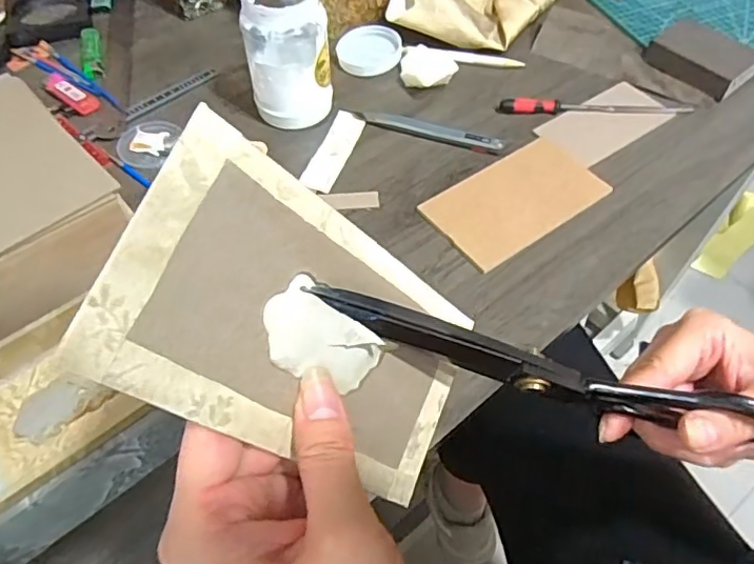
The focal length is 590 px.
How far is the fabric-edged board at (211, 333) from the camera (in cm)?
22.1
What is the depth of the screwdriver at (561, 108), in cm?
61.4
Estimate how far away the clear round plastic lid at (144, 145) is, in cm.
57.8
